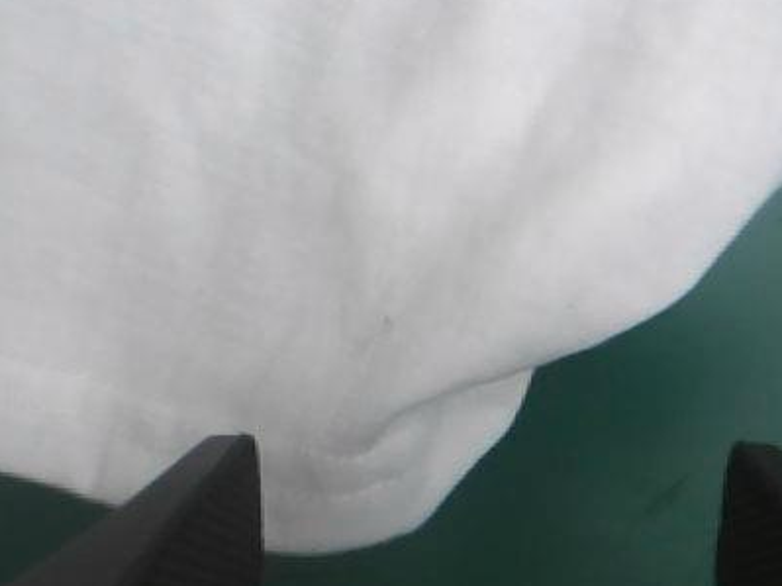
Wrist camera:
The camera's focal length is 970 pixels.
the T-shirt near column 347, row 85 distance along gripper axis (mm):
53
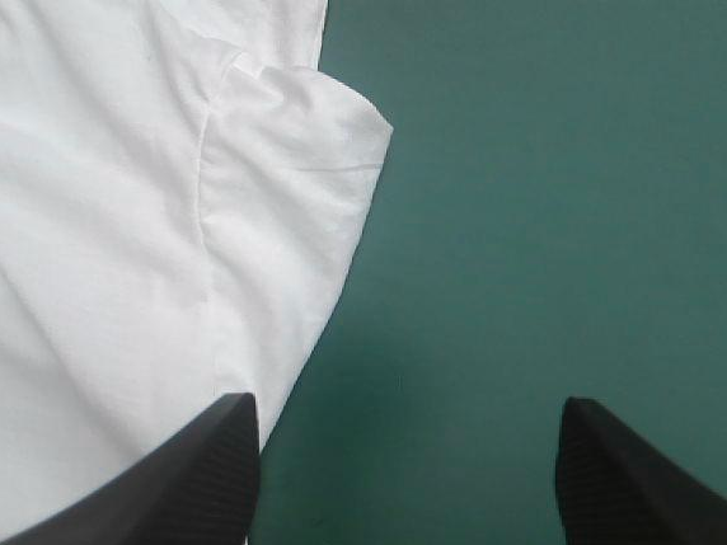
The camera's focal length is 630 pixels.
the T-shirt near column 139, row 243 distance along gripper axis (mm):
161
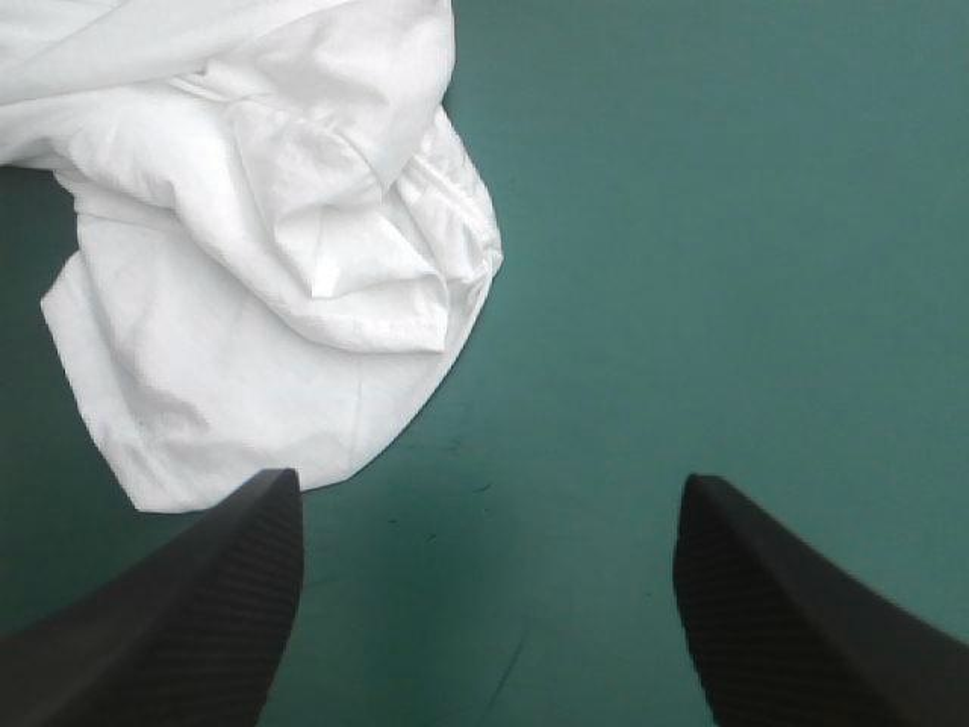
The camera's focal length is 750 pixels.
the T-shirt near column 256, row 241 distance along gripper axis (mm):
233
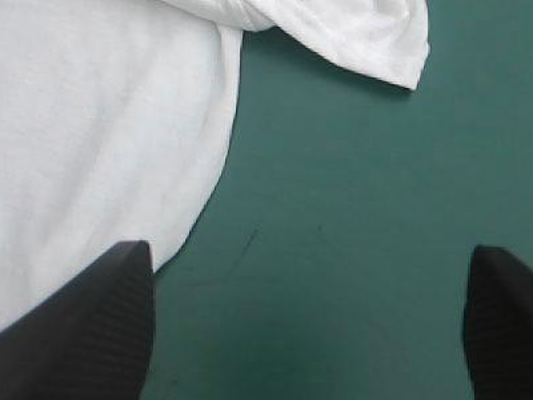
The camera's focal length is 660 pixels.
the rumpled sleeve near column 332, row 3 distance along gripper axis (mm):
270
